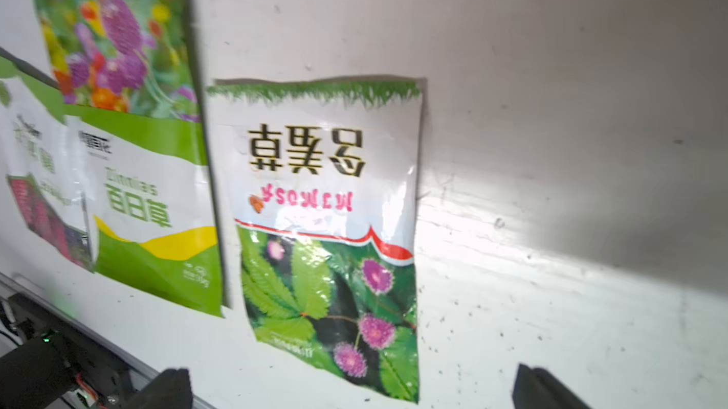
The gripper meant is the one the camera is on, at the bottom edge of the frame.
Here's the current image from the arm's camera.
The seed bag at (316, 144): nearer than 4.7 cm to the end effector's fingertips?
no
